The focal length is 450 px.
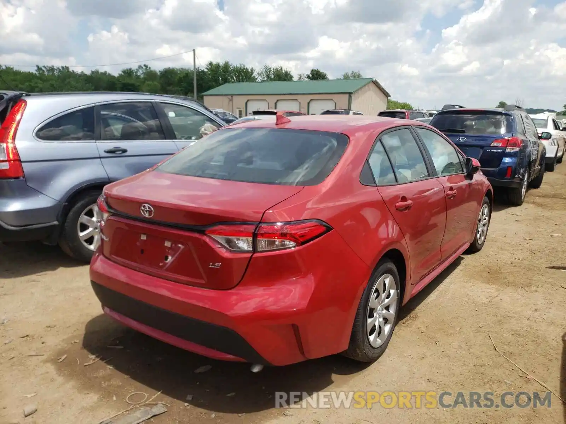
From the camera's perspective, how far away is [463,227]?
4.64 metres

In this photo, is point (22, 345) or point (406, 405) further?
point (22, 345)

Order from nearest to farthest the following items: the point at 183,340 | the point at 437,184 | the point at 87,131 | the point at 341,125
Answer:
the point at 183,340, the point at 341,125, the point at 437,184, the point at 87,131

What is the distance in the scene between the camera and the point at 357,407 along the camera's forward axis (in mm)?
2684

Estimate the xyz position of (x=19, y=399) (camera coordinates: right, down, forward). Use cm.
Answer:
(-156, 111, 269)

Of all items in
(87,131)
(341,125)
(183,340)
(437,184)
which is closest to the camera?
(183,340)

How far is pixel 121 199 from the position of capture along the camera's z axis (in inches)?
108

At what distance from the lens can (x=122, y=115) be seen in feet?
16.8

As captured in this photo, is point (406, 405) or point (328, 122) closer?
point (406, 405)

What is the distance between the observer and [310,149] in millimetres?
3020

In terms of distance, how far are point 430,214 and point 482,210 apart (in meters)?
2.12

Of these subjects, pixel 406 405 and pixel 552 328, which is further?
pixel 552 328

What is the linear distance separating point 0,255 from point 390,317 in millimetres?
4446

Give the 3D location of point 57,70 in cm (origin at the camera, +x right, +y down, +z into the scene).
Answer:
(-3342, -2103, 6744)

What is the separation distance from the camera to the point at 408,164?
3617mm

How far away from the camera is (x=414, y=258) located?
136 inches

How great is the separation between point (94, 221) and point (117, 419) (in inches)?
109

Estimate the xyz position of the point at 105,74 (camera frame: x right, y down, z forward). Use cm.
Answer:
(-2648, -2062, 6781)

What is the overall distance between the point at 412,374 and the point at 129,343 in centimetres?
201

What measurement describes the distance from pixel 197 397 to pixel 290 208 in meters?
1.30

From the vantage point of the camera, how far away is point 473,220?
195 inches

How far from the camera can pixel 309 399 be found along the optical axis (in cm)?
275

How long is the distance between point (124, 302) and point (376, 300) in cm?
160
